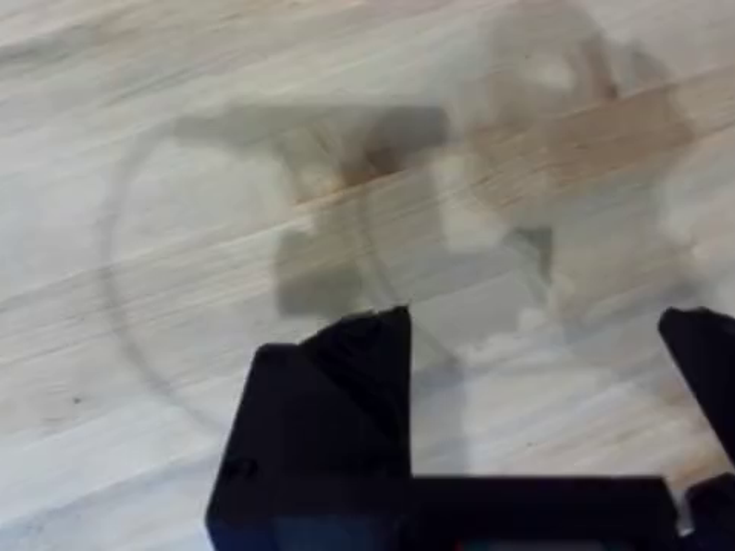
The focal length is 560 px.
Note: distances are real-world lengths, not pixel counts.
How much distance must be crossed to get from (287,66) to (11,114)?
0.537 feet

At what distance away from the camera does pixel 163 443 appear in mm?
390

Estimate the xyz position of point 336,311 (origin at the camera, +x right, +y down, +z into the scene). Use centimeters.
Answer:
(-2.1, 2.5, 38.7)

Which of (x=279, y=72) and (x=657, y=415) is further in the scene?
(x=657, y=415)

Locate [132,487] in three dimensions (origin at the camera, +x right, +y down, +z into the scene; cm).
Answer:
(-16.0, 14.5, 39.3)

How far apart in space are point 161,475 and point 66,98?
9.83 inches

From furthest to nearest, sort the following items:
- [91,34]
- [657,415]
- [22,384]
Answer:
1. [657,415]
2. [22,384]
3. [91,34]

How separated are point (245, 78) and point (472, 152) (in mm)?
154

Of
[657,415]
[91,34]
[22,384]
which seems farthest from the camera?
[657,415]

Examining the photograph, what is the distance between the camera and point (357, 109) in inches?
14.45

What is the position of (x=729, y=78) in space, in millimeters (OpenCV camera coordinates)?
(265, -144, 390)

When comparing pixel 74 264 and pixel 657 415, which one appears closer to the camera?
pixel 74 264

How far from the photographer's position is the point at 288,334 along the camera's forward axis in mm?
386

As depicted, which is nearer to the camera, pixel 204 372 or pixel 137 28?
pixel 137 28

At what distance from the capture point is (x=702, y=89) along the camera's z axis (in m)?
0.39

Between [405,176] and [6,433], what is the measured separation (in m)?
0.31

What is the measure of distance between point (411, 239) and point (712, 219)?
0.766 ft

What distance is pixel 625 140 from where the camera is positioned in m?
0.39

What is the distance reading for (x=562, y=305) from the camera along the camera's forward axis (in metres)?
0.40

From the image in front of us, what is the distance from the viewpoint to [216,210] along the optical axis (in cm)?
36.8

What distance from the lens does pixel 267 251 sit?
0.38m

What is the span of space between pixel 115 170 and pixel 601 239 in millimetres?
331

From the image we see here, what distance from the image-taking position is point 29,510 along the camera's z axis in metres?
0.39
